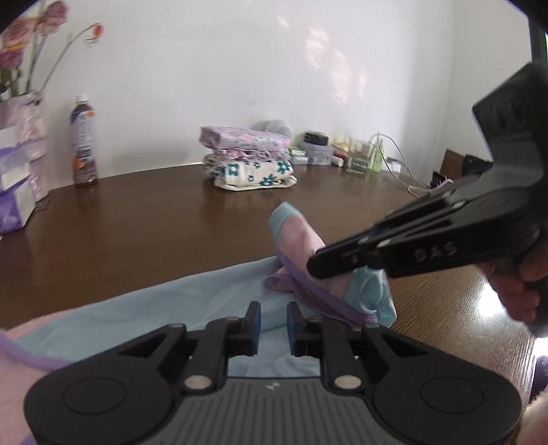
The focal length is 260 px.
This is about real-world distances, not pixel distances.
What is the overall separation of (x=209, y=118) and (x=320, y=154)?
1.209ft

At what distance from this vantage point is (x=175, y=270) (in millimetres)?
256

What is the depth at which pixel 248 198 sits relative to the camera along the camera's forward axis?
0.46m

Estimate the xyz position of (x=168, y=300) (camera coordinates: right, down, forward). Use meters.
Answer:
(-0.091, 0.045, 0.204)

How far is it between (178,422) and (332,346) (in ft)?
0.18

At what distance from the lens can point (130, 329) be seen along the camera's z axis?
0.17 metres

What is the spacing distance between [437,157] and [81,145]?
1836 millimetres

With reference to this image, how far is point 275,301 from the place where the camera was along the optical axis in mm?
219

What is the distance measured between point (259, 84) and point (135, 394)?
0.77 metres

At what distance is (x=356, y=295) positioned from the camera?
0.568 ft

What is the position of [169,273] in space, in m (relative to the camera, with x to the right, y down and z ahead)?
(-0.110, 0.027, 0.251)

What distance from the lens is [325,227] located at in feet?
1.26

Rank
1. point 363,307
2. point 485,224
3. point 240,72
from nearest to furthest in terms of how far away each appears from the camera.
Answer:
1. point 485,224
2. point 363,307
3. point 240,72

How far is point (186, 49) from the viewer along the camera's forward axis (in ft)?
1.52

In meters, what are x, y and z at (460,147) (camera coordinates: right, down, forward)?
(1.197, -0.645, 1.221)

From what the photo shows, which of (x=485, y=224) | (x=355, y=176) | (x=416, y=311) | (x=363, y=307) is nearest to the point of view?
(x=485, y=224)

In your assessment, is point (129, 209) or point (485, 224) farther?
point (129, 209)

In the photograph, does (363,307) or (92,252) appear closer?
(363,307)

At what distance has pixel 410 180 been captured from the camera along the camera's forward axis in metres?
0.84

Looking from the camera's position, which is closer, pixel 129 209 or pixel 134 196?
pixel 129 209

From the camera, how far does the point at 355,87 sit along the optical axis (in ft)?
2.62

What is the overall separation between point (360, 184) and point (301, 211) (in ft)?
1.03

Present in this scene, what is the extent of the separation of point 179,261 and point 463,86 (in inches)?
72.74
